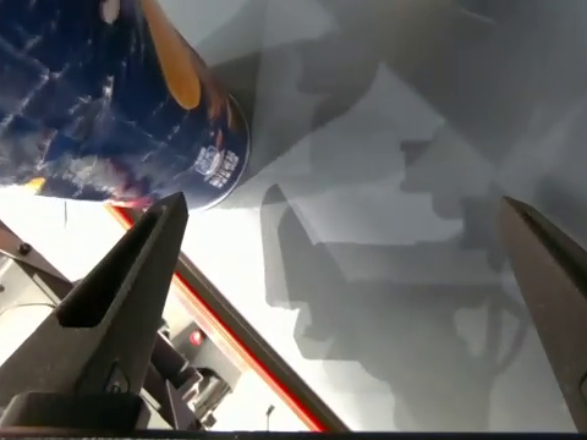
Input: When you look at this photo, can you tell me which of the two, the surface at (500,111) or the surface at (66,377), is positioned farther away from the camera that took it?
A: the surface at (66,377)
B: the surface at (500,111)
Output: B: the surface at (500,111)
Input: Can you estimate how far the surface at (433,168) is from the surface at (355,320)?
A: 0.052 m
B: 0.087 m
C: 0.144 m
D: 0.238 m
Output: B: 0.087 m
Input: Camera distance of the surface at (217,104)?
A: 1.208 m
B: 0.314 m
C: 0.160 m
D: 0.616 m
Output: C: 0.160 m
